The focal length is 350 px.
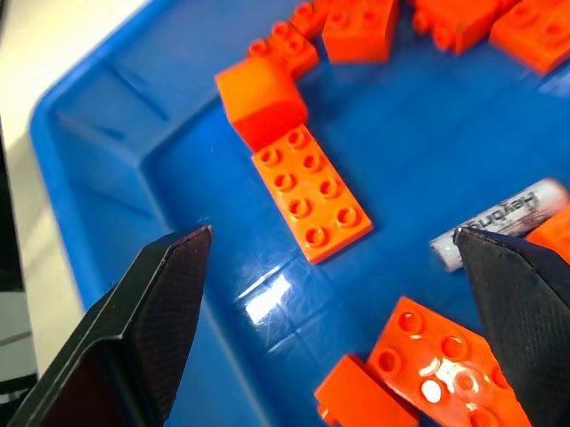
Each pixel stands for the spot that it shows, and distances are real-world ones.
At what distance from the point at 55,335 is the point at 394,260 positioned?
0.189 metres

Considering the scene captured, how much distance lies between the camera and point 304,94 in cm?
18.6

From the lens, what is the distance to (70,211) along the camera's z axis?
0.142m

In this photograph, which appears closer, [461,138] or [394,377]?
[394,377]

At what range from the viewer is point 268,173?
0.534 ft

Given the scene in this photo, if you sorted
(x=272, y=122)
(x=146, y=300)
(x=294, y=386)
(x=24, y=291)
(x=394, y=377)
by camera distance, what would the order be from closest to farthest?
(x=146, y=300)
(x=394, y=377)
(x=294, y=386)
(x=272, y=122)
(x=24, y=291)

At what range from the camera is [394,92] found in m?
0.169

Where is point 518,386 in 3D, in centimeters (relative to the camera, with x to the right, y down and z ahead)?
(5.0, 3.7, 7.3)

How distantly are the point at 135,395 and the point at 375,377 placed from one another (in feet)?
0.298

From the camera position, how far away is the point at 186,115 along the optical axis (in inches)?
8.03

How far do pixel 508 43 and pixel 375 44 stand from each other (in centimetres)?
5.7

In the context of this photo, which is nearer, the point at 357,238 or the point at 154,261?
the point at 154,261

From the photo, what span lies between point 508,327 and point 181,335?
0.072m

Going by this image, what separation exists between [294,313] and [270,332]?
0.013 metres

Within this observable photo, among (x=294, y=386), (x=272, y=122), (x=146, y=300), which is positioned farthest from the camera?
(x=272, y=122)

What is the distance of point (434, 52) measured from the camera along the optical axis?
168 millimetres

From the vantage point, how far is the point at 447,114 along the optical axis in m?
0.156

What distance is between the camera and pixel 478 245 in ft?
0.297

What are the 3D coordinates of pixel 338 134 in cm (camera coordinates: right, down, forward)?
(2.8, -3.9, 17.2)

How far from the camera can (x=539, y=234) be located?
0.123 metres

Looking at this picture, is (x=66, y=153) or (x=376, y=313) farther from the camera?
(x=66, y=153)

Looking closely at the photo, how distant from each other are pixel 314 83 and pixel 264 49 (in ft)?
0.109

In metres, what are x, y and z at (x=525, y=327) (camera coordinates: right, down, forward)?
(0.050, 0.023, 0.071)
